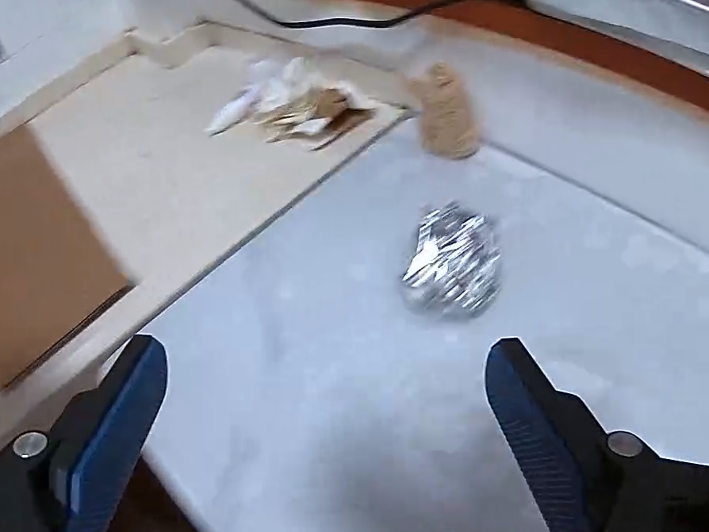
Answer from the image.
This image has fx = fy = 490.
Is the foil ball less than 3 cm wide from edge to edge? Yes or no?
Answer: No
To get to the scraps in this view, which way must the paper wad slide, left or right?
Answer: Left
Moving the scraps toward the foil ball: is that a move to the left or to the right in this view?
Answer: Right
